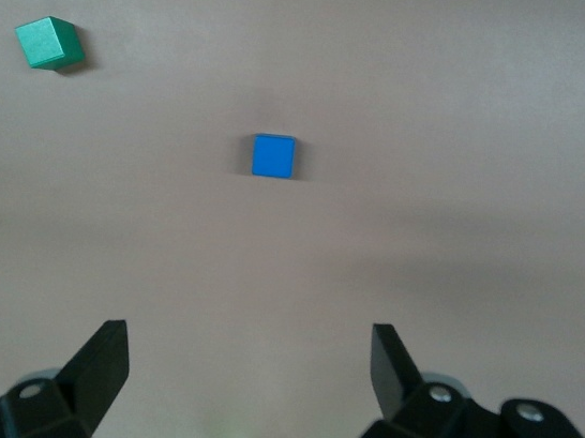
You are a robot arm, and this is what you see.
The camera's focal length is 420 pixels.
- Consider the green cube seen at (47,42). Is the blue cube seen at (273,155) to its right or its left in the image?
Options: right | left
- right
- Down or up: in the picture, where is the blue cube seen at (273,155) compared with the green cube seen at (47,42)?
Options: up | down
- down
- Is the gripper opening of 3.9 centimeters wide enough to fit around the green cube seen at (47,42)?
Options: Yes | No
- No
- Would the blue cube seen at (273,155) be narrow enough to fit between fingers spread 3 centimeters apart?
Options: Yes | No
- No
